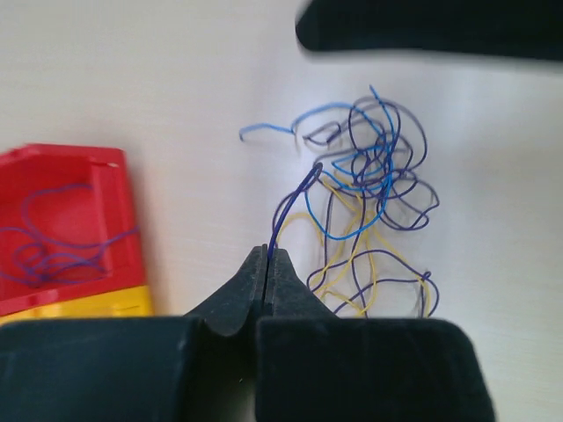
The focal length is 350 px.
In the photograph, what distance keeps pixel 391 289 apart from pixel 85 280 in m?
0.280

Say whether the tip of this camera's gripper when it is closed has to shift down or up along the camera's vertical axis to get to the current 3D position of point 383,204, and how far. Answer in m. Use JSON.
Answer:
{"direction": "up", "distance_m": 0.026}

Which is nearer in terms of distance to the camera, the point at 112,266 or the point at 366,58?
the point at 112,266

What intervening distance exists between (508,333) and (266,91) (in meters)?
0.287

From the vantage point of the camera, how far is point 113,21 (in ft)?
1.119

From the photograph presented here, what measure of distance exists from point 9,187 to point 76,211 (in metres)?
0.055

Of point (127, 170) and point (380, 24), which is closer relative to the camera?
point (380, 24)

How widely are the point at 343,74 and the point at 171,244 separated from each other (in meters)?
0.219

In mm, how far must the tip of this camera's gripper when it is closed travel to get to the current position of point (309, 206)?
156

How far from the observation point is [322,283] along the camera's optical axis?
295 millimetres

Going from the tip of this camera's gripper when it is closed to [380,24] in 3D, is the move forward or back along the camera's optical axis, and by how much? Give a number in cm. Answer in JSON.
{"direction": "back", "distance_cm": 5.7}

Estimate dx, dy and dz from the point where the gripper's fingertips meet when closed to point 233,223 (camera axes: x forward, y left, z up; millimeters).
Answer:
(160, 40, 9)

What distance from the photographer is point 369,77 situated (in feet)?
0.987

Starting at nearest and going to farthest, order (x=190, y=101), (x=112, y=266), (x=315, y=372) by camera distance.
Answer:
(x=315, y=372)
(x=112, y=266)
(x=190, y=101)

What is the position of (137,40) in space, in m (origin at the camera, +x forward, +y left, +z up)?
(0.336, 0.144, 0.173)

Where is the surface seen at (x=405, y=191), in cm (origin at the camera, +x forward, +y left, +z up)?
(29.0, -10.3, 2.1)

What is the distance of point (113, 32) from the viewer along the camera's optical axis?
1.116 ft

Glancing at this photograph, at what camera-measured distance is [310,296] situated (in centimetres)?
9.0

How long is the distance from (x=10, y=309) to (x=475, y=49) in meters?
0.314

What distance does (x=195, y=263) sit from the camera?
1.025ft

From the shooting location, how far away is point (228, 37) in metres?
0.322

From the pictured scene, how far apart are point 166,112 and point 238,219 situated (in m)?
0.125

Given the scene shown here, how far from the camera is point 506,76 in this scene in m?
0.285

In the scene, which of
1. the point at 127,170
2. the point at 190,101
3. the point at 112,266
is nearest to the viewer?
the point at 112,266

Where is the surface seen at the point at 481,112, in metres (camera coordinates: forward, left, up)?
(0.286, -0.165, 0.087)

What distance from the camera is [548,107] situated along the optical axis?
278 mm

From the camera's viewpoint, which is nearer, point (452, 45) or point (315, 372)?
point (315, 372)
